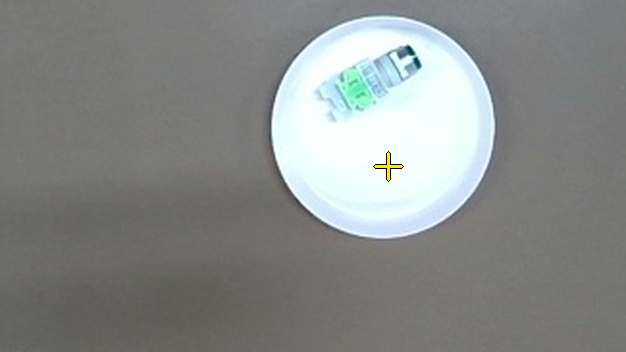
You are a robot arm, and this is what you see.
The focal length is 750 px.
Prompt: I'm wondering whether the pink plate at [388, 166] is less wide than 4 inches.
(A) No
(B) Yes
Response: A

